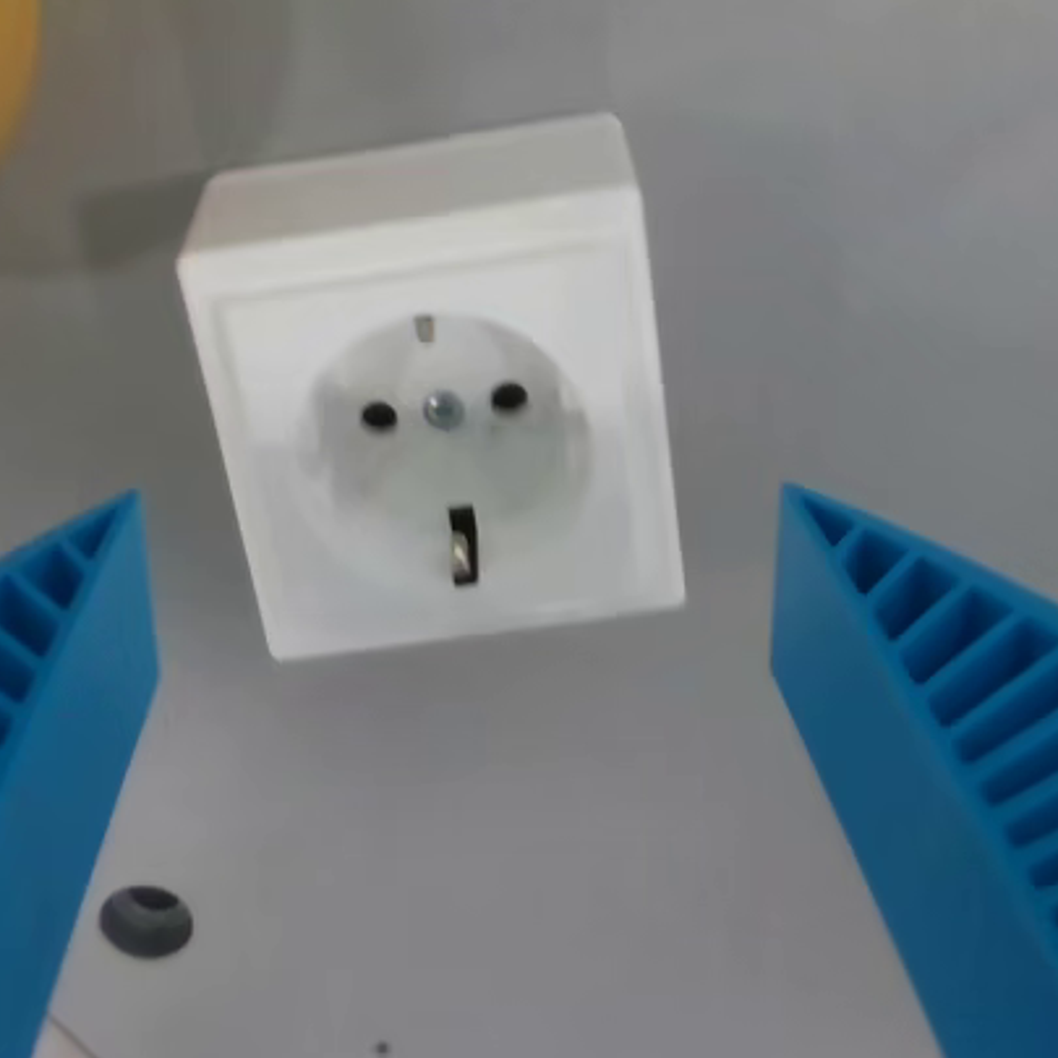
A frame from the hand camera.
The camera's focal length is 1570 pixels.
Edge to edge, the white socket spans 0.060 m.
